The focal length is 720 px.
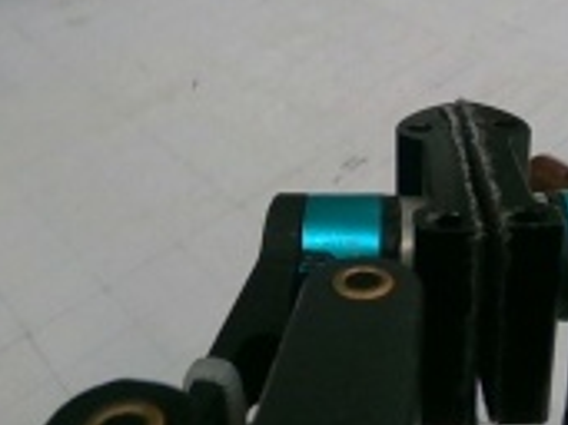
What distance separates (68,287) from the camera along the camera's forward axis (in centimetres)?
22.8

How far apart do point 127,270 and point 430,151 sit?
0.509ft

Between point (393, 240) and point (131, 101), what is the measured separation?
0.237 meters

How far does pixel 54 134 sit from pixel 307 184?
0.109 metres

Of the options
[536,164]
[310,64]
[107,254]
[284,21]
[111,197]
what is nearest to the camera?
[536,164]

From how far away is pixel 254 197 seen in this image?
245 mm

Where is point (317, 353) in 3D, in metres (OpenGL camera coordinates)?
(0.003, -0.012, -0.062)

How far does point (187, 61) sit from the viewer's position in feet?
1.054

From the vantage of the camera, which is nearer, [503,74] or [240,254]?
[240,254]

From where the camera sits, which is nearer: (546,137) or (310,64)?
(546,137)

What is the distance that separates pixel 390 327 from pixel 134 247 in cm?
18.1

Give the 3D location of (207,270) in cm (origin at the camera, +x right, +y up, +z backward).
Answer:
(-2.2, -1.7, -22.3)

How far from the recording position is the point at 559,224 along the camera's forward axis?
0.073 m

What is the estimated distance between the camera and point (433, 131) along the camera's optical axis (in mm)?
95

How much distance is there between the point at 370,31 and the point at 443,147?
241mm

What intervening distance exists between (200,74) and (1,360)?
0.146 meters

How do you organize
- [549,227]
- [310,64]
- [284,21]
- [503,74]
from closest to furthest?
1. [549,227]
2. [503,74]
3. [310,64]
4. [284,21]

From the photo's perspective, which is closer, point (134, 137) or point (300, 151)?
point (300, 151)

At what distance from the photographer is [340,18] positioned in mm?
332

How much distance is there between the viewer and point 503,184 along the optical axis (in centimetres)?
8.0

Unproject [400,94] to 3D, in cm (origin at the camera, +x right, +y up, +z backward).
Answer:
(4.6, 4.6, -27.7)

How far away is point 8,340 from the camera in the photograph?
21.7 centimetres

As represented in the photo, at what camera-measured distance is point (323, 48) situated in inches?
12.31
